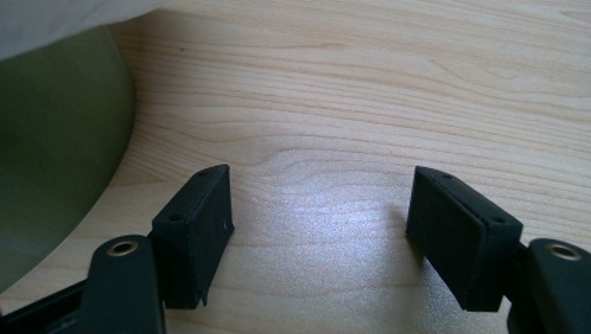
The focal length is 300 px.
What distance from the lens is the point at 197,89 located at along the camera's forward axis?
14.1 centimetres

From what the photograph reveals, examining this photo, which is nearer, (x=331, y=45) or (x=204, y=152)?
(x=204, y=152)

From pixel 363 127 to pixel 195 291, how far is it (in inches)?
3.66

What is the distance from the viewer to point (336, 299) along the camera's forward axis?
0.096m

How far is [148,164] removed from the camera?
0.121 meters

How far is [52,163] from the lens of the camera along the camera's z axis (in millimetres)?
90

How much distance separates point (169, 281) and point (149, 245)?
0.035 feet

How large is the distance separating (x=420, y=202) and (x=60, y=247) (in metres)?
0.119

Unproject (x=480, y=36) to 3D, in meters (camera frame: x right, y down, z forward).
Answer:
(0.099, -0.070, 0.161)

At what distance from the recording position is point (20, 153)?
0.262ft

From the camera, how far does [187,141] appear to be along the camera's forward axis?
0.415 ft

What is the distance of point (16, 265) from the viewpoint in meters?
0.094

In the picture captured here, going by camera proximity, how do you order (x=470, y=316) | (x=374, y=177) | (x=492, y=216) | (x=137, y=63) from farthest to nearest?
1. (x=137, y=63)
2. (x=374, y=177)
3. (x=470, y=316)
4. (x=492, y=216)

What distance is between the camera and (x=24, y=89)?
0.077 m

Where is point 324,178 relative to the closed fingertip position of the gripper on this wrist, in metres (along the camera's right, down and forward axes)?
(0.002, -0.002, 0.005)

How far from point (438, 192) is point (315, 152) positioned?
56 millimetres

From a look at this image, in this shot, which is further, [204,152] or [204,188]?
[204,152]

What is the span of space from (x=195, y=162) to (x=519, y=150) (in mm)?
133

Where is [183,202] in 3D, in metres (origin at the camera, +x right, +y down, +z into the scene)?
(-0.026, 0.008, 0.071)

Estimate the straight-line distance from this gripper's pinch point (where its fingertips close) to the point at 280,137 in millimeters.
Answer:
28

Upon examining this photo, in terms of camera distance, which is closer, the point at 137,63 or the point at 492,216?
the point at 492,216

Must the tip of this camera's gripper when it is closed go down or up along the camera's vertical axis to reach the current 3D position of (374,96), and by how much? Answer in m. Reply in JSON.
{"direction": "up", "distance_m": 0.039}

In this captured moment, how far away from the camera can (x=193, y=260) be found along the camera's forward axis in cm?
6.5

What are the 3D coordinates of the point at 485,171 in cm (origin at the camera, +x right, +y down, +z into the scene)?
(7.6, 0.2, 12.0)

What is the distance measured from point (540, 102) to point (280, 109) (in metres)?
0.119

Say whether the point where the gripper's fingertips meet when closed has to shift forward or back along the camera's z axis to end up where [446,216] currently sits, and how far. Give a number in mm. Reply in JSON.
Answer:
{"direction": "back", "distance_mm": 38}

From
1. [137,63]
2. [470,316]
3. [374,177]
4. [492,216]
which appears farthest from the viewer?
[137,63]
